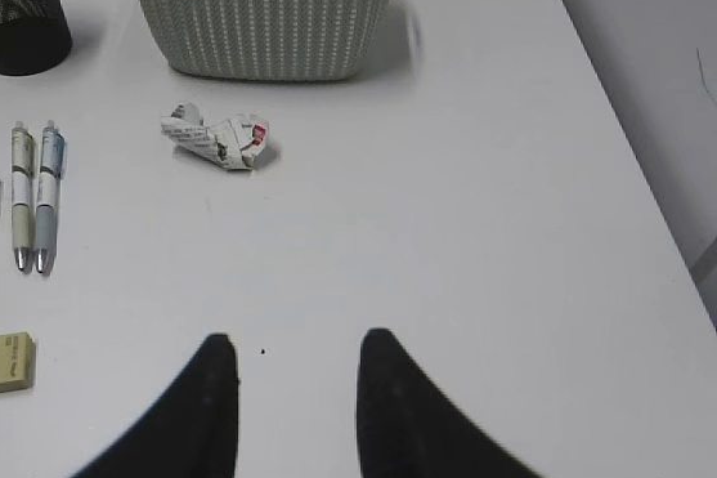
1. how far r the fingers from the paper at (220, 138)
34.1cm
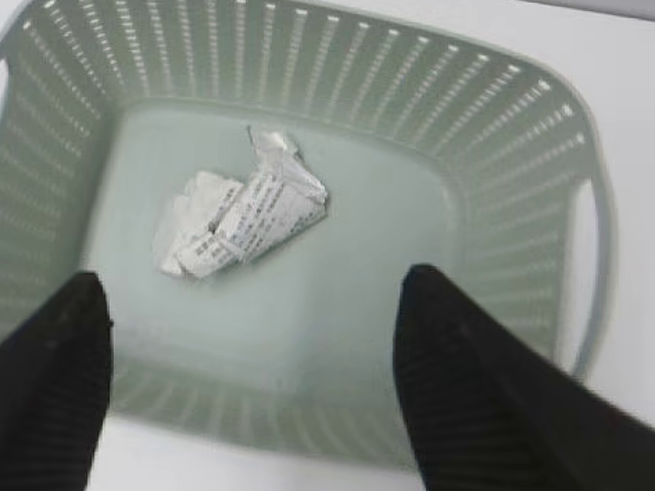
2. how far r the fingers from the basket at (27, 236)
16.0cm
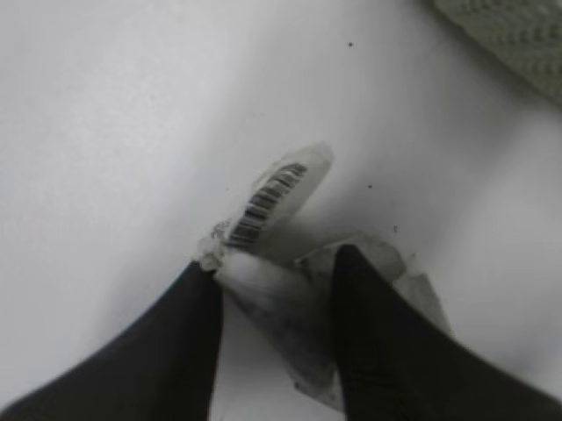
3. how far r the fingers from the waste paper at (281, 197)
2.8cm
